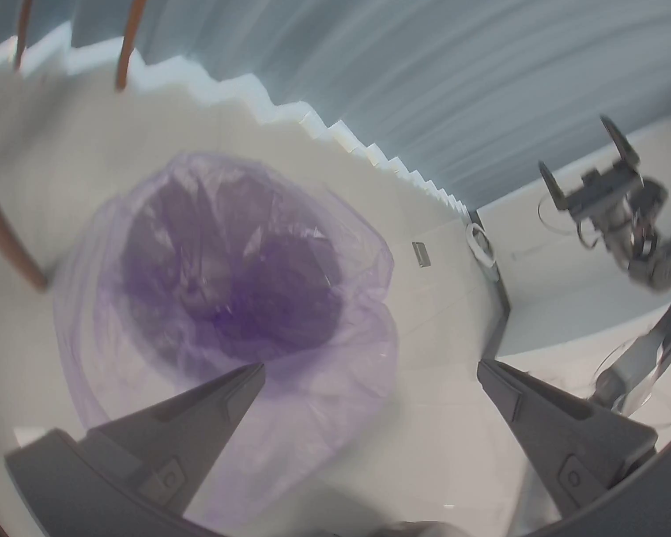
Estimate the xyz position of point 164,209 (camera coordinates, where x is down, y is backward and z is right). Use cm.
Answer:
(-4.6, -16.8, -14.6)

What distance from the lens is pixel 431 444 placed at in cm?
59.6

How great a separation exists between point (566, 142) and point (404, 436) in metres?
1.75

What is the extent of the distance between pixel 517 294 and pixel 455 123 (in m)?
1.62

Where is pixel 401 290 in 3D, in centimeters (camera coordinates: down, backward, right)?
(7.9, -76.5, 22.7)

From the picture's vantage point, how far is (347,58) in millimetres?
500

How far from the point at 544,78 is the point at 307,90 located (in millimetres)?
897

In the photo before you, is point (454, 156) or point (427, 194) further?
point (427, 194)

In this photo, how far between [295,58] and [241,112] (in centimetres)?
21.6

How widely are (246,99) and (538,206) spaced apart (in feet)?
6.90

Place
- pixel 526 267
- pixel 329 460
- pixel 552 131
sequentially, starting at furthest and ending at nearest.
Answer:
1. pixel 526 267
2. pixel 552 131
3. pixel 329 460

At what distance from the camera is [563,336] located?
77.7 cm

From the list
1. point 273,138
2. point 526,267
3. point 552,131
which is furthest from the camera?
point 526,267

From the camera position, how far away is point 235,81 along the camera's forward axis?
0.53 m

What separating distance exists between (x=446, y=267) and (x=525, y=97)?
885mm

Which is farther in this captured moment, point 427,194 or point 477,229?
point 477,229

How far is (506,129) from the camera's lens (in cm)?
78.3

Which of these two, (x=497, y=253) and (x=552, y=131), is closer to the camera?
(x=552, y=131)

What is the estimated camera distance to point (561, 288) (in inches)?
51.32

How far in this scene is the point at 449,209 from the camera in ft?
4.75

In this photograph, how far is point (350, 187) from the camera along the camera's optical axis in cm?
78.1

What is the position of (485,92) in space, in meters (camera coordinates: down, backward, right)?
(-0.654, -0.585, 0.537)

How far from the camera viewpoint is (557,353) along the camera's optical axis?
736mm
